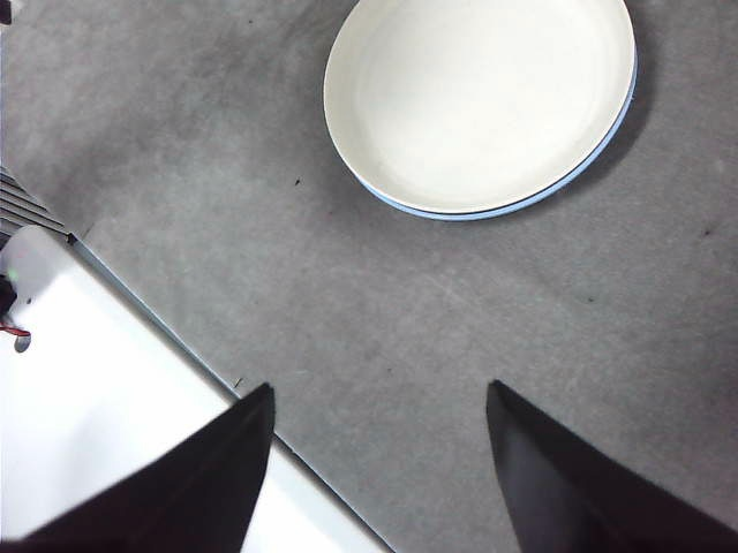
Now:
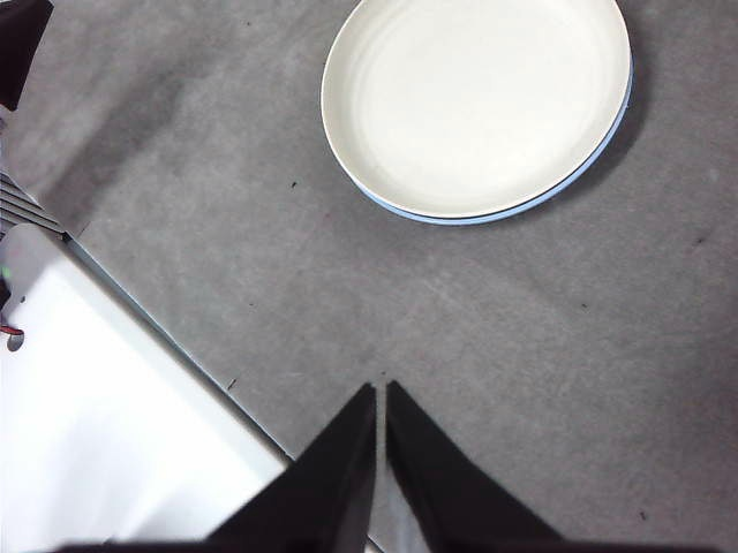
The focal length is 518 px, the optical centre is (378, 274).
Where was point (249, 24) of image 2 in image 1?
[251, 22]
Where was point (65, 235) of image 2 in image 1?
[70, 236]
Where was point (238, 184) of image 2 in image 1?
[241, 183]
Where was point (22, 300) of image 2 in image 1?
[28, 301]
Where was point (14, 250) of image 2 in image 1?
[20, 252]
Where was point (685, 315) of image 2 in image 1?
[693, 307]
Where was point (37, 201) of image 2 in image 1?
[42, 202]
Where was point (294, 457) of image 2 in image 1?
[301, 455]
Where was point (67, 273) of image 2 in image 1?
[74, 275]
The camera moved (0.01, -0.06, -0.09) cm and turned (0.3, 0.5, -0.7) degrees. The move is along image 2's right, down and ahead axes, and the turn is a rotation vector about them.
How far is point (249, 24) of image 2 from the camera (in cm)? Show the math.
In image 1: (251, 22)
Lens distortion: small
Corrected for the turn = (251, 22) rotated by (-0.3, -0.5, 0.7) degrees = (250, 23)
Parallax in x = 250 - 249 = 1 px, too small to triangulate
Depth ~ 47.6 cm
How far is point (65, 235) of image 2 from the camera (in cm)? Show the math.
In image 1: (70, 236)
Lens distortion: small
Corrected for the turn = (70, 236) rotated by (-0.3, -0.5, 0.7) degrees = (64, 235)
Parallax in x = 64 - 65 = -1 px, too small to triangulate
Depth ~ 48.0 cm
